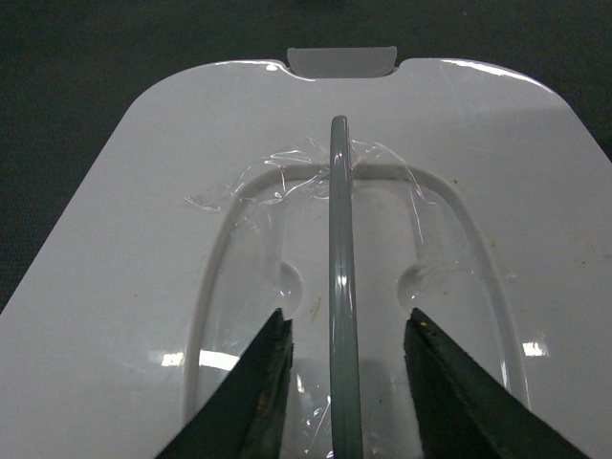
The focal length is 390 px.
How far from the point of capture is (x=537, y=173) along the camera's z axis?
0.548 feet

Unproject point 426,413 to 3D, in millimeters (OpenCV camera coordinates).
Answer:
(24, 37, 82)

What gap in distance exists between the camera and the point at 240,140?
0.185 meters

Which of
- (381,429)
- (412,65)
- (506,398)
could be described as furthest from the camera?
(412,65)

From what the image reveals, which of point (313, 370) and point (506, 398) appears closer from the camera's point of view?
point (506, 398)

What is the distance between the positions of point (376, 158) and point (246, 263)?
0.247 feet

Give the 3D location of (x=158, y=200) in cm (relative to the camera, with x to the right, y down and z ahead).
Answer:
(-6.6, -1.6, 16.3)

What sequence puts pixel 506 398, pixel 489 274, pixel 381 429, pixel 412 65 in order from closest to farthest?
1. pixel 506 398
2. pixel 381 429
3. pixel 489 274
4. pixel 412 65

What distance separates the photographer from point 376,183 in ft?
0.534

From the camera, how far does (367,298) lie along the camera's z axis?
0.409 feet

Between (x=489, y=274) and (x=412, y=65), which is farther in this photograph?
(x=412, y=65)

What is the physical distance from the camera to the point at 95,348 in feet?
0.392

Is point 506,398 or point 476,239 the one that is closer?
point 506,398

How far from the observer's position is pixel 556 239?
5.72 inches

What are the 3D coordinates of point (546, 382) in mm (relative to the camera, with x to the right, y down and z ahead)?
(64, 40, 107)

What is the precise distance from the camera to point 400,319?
0.390ft

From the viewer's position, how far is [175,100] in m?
0.196

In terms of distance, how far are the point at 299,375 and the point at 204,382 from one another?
0.092ft

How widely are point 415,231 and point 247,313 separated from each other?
6.7 centimetres

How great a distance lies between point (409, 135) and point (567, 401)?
122 mm

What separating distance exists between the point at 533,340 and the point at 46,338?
153 millimetres

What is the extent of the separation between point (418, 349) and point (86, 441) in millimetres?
94

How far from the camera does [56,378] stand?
0.378 feet
